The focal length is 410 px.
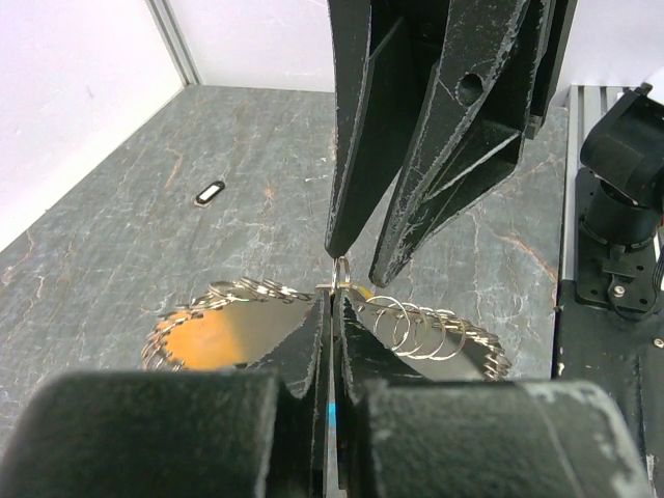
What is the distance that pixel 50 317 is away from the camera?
0.471 meters

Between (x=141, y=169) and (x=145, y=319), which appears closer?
(x=145, y=319)

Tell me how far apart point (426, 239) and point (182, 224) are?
44.8 centimetres

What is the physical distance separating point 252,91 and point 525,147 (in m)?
0.493

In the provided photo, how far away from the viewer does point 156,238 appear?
535mm

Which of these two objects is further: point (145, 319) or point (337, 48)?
point (145, 319)

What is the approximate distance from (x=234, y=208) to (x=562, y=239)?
0.403 m

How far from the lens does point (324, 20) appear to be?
0.675 metres

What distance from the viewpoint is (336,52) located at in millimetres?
146

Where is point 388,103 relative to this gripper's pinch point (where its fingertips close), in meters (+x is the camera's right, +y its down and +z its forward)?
(0.021, -0.076, 0.008)

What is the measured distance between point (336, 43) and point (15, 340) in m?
0.512

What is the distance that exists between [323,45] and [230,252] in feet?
1.417

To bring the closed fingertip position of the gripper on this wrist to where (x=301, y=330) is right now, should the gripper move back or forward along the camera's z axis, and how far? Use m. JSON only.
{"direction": "back", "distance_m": 0.042}

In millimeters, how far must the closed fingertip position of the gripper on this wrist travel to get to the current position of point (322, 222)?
364

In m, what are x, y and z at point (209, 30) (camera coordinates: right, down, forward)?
(-0.246, -0.419, 0.768)

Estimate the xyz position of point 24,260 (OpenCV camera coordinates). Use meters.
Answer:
(-0.424, 0.014, 0.543)

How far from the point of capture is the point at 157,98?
0.792 meters

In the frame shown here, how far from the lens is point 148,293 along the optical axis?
1.554 ft

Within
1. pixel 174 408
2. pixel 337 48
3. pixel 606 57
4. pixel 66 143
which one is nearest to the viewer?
pixel 174 408

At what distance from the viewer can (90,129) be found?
2.252ft

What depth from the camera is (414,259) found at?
45.1 centimetres

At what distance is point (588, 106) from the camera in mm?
586

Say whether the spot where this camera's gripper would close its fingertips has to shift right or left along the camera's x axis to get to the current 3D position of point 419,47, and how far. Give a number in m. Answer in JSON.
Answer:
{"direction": "right", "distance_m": 0.032}

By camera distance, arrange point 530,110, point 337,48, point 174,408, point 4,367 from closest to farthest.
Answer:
point 174,408 → point 337,48 → point 530,110 → point 4,367

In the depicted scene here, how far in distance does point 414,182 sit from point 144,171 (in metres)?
0.606

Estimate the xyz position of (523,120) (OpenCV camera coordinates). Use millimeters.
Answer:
(68, -47, 148)

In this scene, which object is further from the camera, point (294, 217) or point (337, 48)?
point (294, 217)
